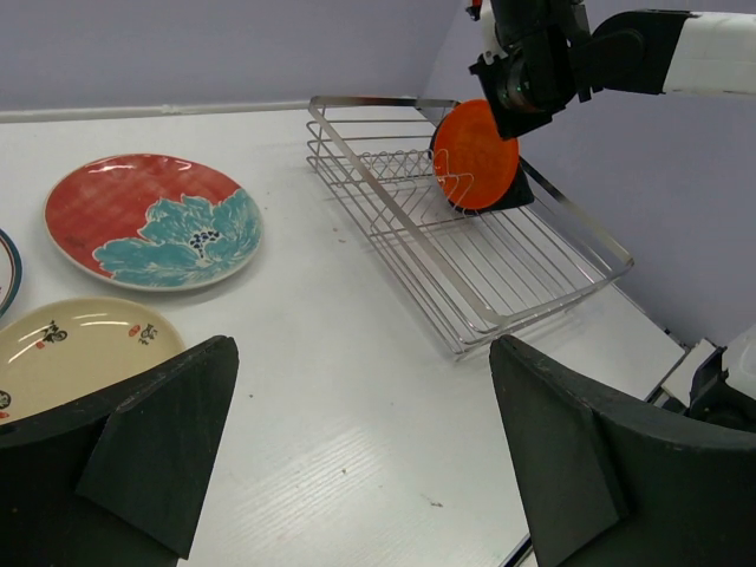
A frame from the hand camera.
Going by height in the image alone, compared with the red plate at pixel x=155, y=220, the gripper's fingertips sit lower.
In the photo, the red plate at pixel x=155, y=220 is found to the left of the gripper.
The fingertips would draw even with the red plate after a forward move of 11.9 inches.
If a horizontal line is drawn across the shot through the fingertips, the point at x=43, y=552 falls below it.
